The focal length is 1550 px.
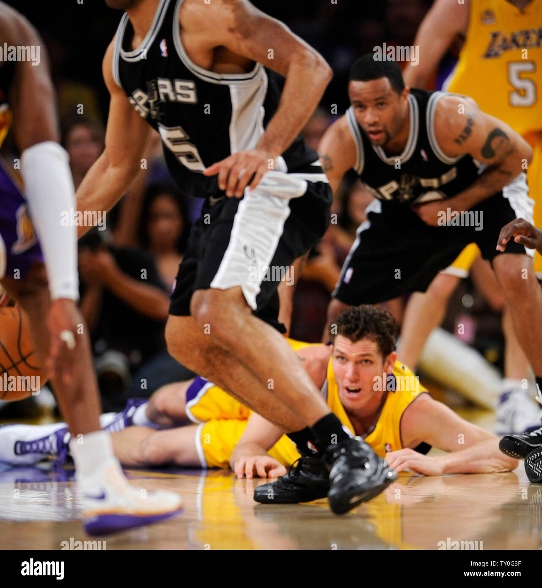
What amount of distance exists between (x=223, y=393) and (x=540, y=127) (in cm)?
276

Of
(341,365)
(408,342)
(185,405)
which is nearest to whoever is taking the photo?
(341,365)

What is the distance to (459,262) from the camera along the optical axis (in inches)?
391

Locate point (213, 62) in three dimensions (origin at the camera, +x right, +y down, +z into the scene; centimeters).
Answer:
(-20, -80, 536)

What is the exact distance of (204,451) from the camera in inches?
296

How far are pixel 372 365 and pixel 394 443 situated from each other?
0.41 meters

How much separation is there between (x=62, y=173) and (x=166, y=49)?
1.47 meters

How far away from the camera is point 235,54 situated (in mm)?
5383

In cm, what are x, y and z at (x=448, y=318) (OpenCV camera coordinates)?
(161, 22, 1412)

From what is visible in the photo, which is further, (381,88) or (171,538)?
(381,88)

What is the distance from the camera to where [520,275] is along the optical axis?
7020 mm

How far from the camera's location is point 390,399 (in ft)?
22.2

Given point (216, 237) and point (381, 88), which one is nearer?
point (216, 237)

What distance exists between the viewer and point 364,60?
753 centimetres

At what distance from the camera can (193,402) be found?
7.96m

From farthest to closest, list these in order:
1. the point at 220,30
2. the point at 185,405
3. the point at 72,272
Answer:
the point at 185,405, the point at 220,30, the point at 72,272

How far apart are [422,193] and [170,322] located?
8.18ft

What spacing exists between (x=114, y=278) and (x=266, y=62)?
611 centimetres

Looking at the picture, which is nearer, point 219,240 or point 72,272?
point 72,272

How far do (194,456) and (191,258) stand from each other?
2178mm

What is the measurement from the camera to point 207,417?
788cm

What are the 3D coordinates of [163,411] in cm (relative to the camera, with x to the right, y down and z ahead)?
(-57, 63, 830)

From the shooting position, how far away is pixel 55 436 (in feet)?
25.6
